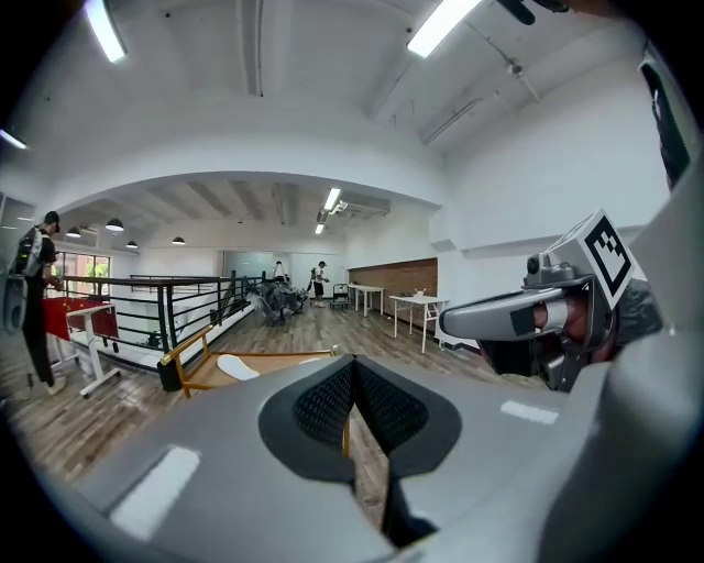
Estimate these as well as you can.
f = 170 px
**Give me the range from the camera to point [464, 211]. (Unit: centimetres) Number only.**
197.5

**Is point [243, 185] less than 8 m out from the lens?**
Yes

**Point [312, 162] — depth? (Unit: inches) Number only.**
61.9

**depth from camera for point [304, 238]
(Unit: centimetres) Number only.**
621.7

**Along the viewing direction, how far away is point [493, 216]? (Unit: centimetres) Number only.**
159.7

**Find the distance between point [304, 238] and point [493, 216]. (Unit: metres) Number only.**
5.933

